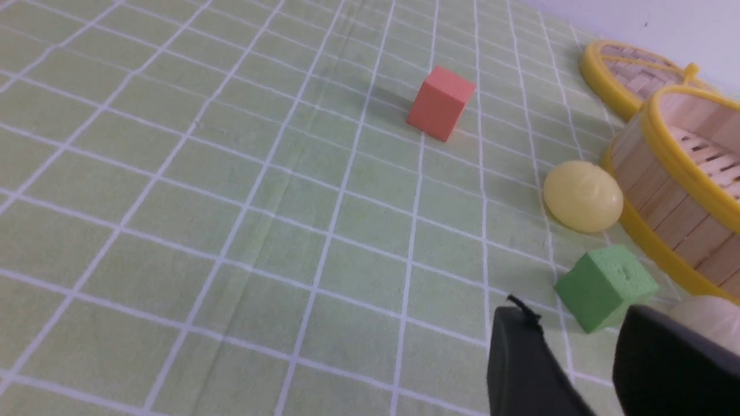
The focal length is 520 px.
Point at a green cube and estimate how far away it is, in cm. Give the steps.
Pixel: (607, 283)
Opposite edges: (571, 312), (638, 259)
Size in the image = √((638 − 571)² + (312 − 259)²) = 85 px
True size ≈ 5.1 cm
Distance = focal length × true size ÷ size in the image = 520 × 5.1 ÷ 85 = 31.2 cm
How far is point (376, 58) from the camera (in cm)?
48.8
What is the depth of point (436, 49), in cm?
54.8
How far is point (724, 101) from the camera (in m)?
0.50
